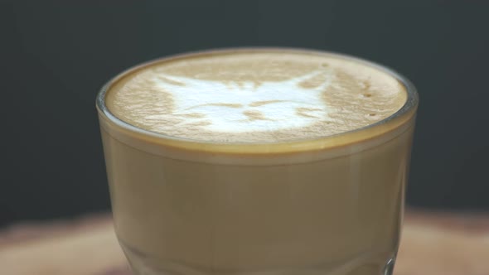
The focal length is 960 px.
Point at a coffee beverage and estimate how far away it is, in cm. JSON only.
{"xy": [255, 95], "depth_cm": 26.1}
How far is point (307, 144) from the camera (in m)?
0.224
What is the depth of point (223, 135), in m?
0.232
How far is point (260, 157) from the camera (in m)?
0.223
